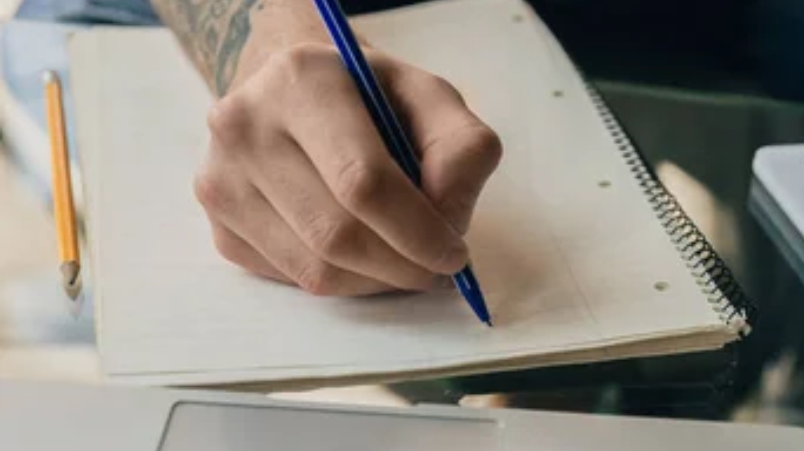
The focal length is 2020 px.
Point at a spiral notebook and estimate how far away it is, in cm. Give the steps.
Pixel: (527, 229)
Edge pixels: (85, 210), (706, 243)
Span in pixels = √((706 − 85)² + (243 − 210)²) = 622 px
Real span ≈ 21.6 cm
Distance = focal length × real span / span in pixels = 2020 × 21.6 / 622 = 70.1 cm
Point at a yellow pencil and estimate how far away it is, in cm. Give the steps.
Pixel: (62, 191)
Edge pixels: (50, 73), (74, 301)
Span in pixels = √((74 − 50)² + (301 − 73)²) = 229 px
Real span ≈ 8.1 cm
Distance = focal length × real span / span in pixels = 2020 × 8.1 / 229 = 71.4 cm
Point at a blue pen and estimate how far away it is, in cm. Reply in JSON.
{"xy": [370, 88], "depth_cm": 67.0}
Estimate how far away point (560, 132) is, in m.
0.773
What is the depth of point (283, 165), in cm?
67.7
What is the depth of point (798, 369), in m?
0.679
